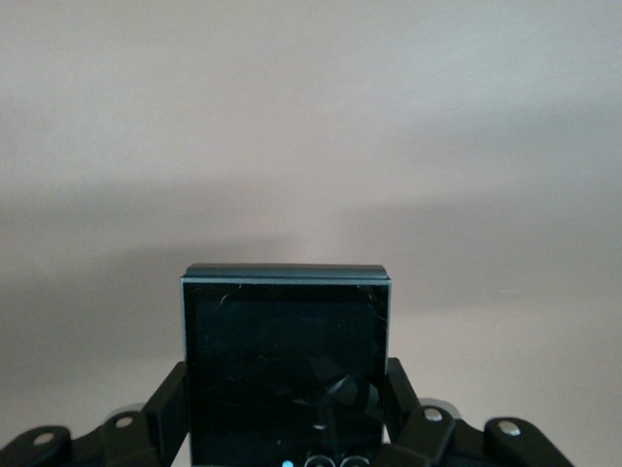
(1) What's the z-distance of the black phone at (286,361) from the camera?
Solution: Approximately 13.7 centimeters.
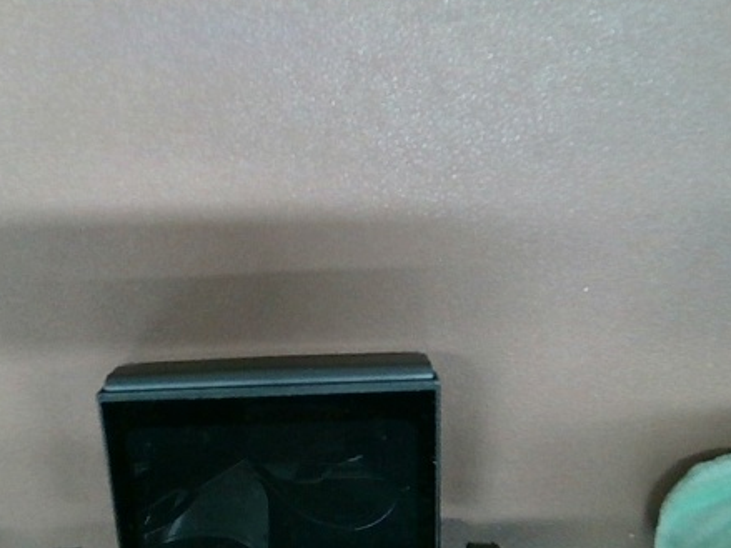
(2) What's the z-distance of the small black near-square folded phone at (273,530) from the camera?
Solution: Approximately 12.9 centimeters.
